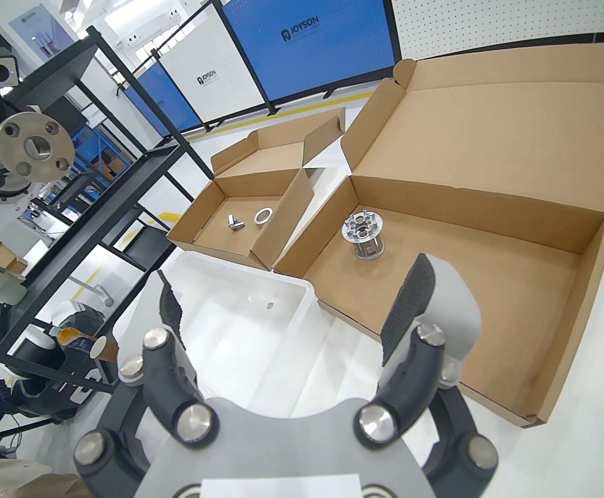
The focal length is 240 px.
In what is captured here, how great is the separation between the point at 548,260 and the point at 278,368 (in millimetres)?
314

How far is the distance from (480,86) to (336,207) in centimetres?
28.0

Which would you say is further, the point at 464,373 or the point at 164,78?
the point at 164,78

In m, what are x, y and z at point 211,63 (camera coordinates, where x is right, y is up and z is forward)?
(-0.876, 1.788, 2.224)

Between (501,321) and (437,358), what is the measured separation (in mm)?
249

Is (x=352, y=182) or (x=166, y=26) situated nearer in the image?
(x=352, y=182)

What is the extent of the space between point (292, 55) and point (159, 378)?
229.7cm

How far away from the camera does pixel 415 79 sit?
0.402 meters

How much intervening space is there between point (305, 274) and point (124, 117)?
3.807 m

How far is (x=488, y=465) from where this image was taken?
0.190 feet

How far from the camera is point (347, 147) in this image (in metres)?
0.380

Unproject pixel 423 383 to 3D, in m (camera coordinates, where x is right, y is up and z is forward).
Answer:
(0.033, -0.037, 0.066)

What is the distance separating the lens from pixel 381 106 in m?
0.394

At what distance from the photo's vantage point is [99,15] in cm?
263.7

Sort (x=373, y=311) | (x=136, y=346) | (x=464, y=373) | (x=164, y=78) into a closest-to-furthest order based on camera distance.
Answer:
(x=136, y=346) < (x=464, y=373) < (x=373, y=311) < (x=164, y=78)

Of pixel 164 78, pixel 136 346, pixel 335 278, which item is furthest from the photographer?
pixel 164 78

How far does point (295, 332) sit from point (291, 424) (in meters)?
0.202

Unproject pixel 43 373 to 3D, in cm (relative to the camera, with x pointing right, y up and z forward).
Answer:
(-69.7, -33.7, 60.4)

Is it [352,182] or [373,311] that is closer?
[373,311]

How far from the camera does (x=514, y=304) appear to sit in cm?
25.0

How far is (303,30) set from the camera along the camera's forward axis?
1.591 m

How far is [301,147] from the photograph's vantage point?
59.9cm

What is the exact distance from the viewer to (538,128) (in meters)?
0.266
